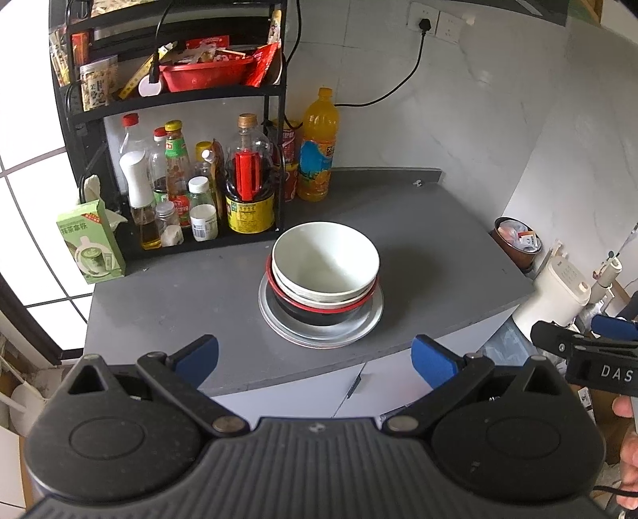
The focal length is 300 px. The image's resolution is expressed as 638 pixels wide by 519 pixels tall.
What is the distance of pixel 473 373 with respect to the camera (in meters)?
0.079

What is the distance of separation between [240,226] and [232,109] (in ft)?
0.921

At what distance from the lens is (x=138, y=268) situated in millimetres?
549

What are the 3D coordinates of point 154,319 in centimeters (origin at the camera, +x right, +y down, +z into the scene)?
(-29.6, 10.0, 47.5)

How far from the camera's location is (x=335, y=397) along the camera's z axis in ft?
2.115

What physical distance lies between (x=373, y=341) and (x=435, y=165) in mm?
705

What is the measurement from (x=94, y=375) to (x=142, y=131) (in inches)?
26.22

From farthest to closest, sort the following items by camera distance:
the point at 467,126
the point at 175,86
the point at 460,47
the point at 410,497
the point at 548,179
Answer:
1. the point at 548,179
2. the point at 467,126
3. the point at 460,47
4. the point at 175,86
5. the point at 410,497

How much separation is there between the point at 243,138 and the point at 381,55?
43.2 centimetres

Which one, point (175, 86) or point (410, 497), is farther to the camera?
point (175, 86)

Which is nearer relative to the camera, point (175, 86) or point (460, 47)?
point (175, 86)

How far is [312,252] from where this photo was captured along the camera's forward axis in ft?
1.669

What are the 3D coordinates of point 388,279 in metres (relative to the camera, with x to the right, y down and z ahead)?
(0.152, 0.030, 0.614)

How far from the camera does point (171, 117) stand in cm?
55.8

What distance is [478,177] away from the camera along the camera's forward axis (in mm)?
1026

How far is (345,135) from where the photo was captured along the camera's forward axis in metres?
0.752

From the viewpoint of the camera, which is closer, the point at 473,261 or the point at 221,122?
the point at 221,122

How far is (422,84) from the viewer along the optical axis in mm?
686

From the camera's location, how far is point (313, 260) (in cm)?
51.2

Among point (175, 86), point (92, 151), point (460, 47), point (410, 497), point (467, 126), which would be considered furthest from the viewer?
point (467, 126)

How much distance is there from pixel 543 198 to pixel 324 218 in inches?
41.60

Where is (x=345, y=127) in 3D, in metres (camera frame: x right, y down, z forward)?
(0.077, -0.368, 0.736)

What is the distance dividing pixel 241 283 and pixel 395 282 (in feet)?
1.038
